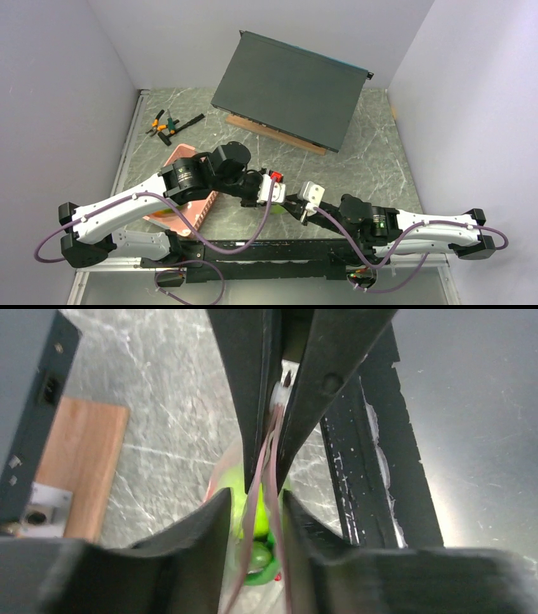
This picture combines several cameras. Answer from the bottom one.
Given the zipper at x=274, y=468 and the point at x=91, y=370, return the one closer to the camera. The zipper at x=274, y=468.
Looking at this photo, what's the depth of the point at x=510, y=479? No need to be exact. Roughly 349 mm.
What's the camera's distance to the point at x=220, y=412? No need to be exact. Roughly 457 mm.
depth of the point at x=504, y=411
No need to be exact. Roughly 359 mm.
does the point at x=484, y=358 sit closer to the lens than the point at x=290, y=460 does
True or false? False.
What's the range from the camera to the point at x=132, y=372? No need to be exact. Roughly 507 mm.
